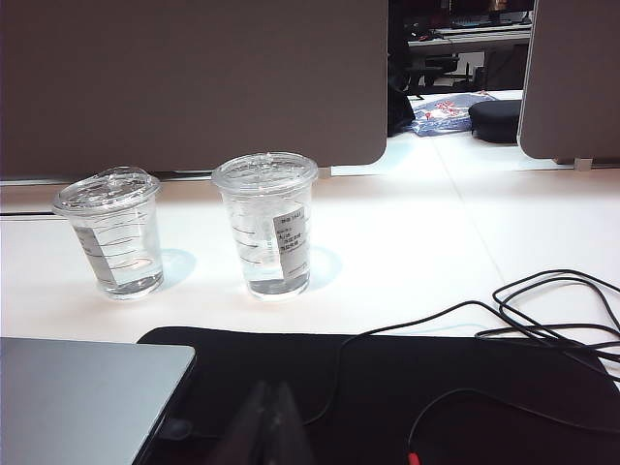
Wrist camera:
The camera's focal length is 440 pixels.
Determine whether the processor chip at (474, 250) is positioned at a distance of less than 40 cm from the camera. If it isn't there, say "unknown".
unknown
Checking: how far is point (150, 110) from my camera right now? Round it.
71 cm.
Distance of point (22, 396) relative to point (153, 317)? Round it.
Looks like 13 cm.
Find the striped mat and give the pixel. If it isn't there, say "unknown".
unknown
